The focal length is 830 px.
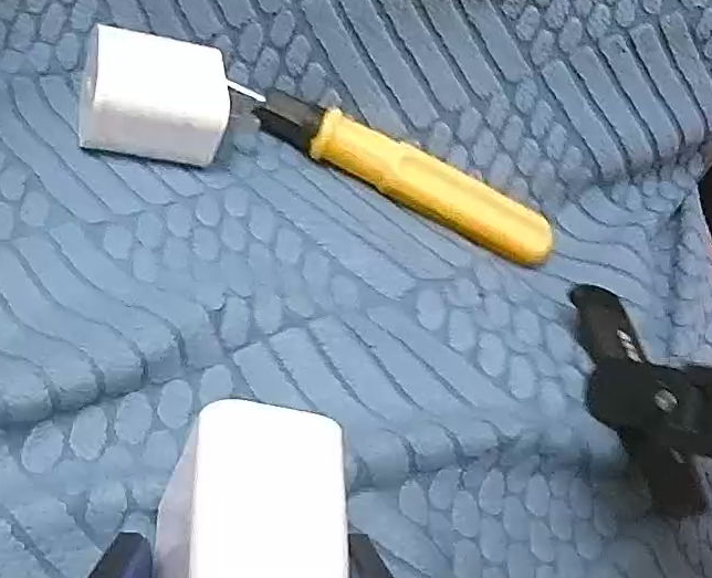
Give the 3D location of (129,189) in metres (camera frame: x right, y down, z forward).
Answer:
(-0.066, -0.030, 0.243)

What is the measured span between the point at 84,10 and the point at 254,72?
6.4 centimetres

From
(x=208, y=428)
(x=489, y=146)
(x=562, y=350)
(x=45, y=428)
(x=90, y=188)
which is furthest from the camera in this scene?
(x=489, y=146)

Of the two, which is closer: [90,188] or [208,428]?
[208,428]

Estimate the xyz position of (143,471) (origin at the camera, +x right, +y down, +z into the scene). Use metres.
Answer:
(-0.048, 0.041, 0.184)

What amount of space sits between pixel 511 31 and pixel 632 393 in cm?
15.8

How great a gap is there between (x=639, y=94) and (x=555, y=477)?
16.5 centimetres

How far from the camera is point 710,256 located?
13.78 inches

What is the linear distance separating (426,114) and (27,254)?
0.528ft

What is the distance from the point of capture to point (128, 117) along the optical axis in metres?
0.24

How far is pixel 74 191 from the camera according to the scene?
232mm

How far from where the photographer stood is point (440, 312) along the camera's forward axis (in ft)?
0.88

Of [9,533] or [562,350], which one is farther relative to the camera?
[562,350]

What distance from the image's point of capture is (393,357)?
24.6cm

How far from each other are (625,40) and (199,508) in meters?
0.26

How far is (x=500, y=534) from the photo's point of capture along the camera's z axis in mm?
218

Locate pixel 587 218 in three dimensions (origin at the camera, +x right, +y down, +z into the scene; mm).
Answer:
(95, -30, 340)

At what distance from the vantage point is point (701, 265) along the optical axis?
34.5 centimetres

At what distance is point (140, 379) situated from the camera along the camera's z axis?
20.0 cm

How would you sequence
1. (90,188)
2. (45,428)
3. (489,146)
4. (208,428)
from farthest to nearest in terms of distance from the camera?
(489,146), (90,188), (45,428), (208,428)

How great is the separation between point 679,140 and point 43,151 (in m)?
0.25

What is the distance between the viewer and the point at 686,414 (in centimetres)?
18.7

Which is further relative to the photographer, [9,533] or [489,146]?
[489,146]
